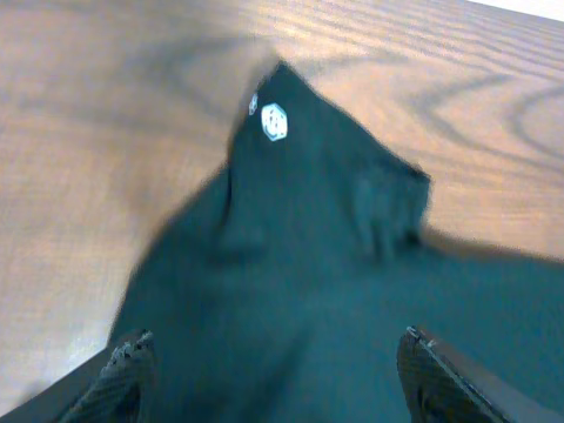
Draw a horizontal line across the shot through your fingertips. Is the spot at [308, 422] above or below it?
In the shot, the spot at [308, 422] is below the fingertips.

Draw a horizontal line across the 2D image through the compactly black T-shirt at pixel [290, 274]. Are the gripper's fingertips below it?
Yes.

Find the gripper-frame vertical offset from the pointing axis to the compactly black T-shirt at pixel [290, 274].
Move the gripper 3.0in down.

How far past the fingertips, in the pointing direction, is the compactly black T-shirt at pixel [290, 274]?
5.4in more.

